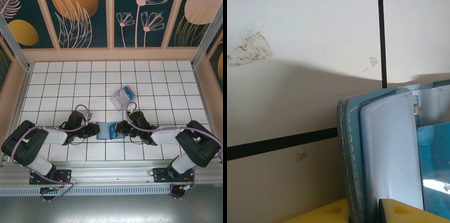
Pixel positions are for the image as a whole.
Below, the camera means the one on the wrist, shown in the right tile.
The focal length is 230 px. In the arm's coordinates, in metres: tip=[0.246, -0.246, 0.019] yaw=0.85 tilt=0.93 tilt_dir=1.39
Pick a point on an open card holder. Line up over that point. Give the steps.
Open card holder: at (388, 149)
Spot straight below the gripper: (349, 202)
Gap right in the picture ≈ 0.011 m
Gap up in the picture ≈ 0.023 m
Picture right, in the arm's axes = (cos(yaw), sin(yaw)) = (cos(0.85), sin(0.85)) = (0.660, 0.751)
Picture up, in the arm's axes = (-sin(yaw), cos(yaw)) = (-0.751, 0.660)
Move = gap right · picture right + gap up · picture up = 0.011 · (0.660, 0.751) + 0.023 · (-0.751, 0.660) = (-0.010, 0.023) m
Goal = tip + move = (0.246, -0.246) + (-0.010, 0.023) = (0.236, -0.223) m
Distance to move = √((-0.010)² + 0.023²) = 0.025 m
Lined up before moving (within 0.02 m)? 0.025 ≥ 0.02, so no
